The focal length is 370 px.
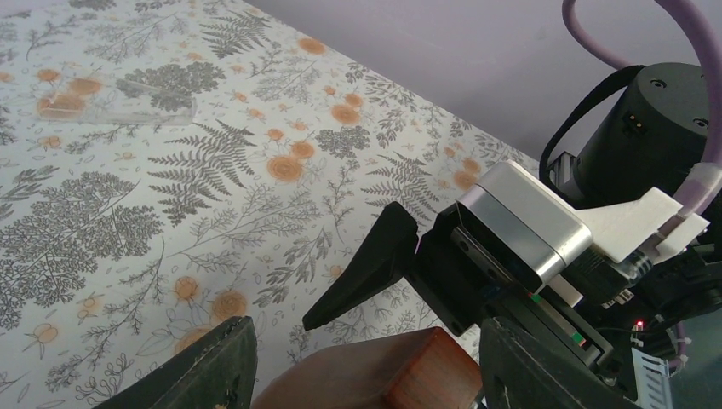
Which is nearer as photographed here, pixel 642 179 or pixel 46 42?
pixel 642 179

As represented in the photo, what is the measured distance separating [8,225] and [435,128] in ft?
1.671

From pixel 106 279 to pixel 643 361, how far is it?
1.792 ft

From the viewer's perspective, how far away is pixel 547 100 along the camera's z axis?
607 mm

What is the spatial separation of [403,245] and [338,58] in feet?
1.659

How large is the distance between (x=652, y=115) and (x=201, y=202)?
0.355 meters

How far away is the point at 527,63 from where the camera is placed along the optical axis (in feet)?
1.917

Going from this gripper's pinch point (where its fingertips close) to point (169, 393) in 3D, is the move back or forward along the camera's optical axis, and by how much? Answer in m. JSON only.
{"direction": "back", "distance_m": 0.037}

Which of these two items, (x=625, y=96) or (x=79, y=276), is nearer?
(x=625, y=96)

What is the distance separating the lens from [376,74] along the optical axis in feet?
2.046

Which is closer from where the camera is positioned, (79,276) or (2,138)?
(79,276)

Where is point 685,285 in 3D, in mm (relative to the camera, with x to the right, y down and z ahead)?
(286, 73, 322)

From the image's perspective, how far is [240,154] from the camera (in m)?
0.420

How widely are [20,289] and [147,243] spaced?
0.088 metres

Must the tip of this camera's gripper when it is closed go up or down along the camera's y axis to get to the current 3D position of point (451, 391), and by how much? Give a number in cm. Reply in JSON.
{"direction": "down", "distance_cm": 2.8}

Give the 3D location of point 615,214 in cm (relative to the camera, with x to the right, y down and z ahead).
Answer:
(8.6, 0.4, 12.4)

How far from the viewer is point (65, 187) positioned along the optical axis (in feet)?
1.083

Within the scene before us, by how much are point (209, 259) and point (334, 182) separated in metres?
0.167

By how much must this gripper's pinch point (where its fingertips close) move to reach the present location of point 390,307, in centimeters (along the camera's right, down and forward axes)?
(2.5, 6.6, 26.4)

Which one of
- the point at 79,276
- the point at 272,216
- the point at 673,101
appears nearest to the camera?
the point at 673,101

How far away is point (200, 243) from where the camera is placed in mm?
338

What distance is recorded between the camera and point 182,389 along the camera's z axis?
6.0 centimetres

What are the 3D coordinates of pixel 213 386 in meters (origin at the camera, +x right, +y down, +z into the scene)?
(-0.029, 0.036, 0.072)

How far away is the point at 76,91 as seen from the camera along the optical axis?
401 millimetres

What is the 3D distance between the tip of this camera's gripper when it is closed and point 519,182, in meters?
0.079

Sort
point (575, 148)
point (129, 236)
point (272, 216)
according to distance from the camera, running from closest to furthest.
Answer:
1. point (129, 236)
2. point (272, 216)
3. point (575, 148)

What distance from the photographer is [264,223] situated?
1.223 ft
